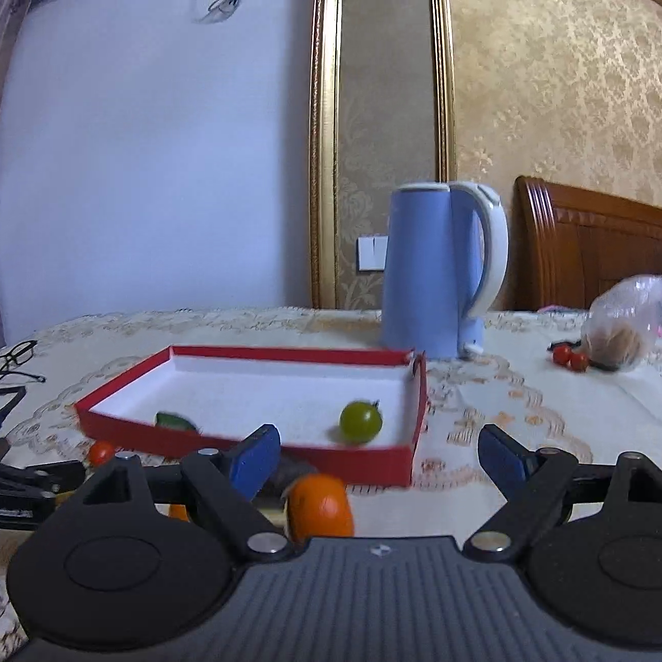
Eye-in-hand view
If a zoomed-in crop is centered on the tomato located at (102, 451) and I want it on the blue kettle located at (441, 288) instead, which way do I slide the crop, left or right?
Right
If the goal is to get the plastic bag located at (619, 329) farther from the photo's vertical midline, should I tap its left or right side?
Left
